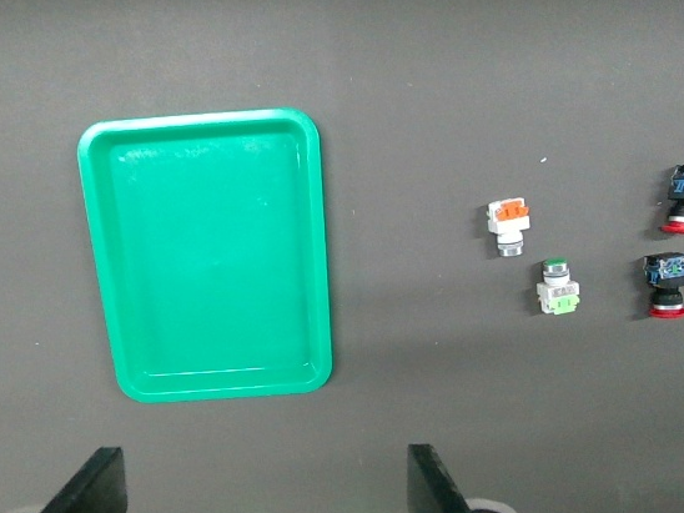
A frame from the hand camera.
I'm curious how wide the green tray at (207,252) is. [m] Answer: 0.265 metres
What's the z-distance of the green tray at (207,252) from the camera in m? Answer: 0.578 metres
